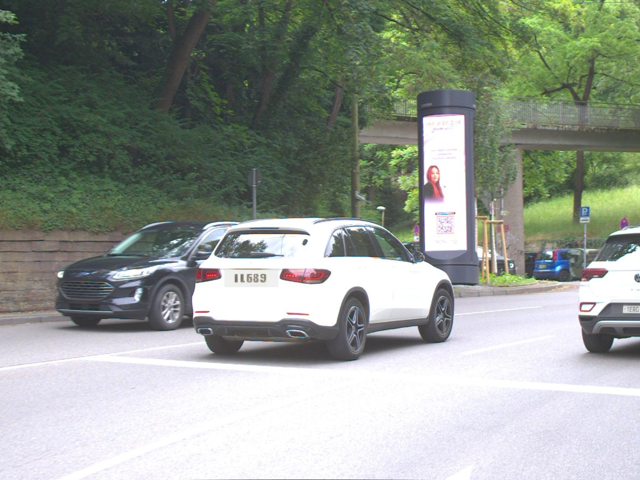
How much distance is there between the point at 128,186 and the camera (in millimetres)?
28679

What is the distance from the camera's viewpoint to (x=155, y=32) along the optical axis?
3764 centimetres

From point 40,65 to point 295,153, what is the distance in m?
10.2

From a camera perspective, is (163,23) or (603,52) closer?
(163,23)

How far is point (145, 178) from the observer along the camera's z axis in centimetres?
2919

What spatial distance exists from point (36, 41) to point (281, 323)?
17132 millimetres

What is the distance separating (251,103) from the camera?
36.1 meters

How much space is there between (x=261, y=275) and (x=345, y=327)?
1170mm

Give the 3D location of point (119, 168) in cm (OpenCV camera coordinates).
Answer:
(-422, -150, 2879)

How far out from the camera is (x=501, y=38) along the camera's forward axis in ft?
119

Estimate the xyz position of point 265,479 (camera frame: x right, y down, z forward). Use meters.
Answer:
(-0.34, 1.45, 8.38)

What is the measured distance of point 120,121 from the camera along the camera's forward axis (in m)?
28.8

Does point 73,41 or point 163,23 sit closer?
point 73,41

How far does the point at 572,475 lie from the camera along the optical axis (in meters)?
8.72

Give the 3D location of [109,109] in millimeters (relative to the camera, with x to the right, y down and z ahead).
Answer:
(-4423, -2720, 28792)

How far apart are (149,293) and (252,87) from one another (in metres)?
16.5

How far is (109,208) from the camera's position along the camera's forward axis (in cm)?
2762

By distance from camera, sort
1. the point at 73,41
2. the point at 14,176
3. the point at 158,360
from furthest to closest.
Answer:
the point at 73,41, the point at 14,176, the point at 158,360

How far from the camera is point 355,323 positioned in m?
15.4

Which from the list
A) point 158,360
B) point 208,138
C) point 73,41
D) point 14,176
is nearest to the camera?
point 158,360

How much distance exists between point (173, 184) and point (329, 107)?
14589mm

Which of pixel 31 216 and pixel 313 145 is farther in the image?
pixel 313 145

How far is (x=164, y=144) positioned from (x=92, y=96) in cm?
222
